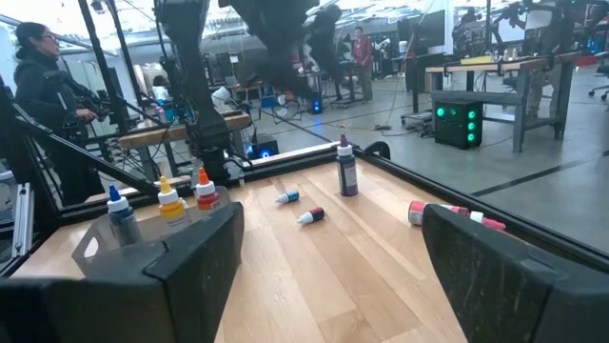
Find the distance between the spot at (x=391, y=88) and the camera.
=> approximately 4.793 m
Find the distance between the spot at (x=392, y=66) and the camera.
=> approximately 4.295 m
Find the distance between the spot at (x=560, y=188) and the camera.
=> approximately 2.106 m
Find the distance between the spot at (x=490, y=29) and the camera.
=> approximately 2.600 m
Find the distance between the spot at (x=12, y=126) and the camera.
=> approximately 0.597 m
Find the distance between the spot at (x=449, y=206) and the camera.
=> approximately 0.487 m
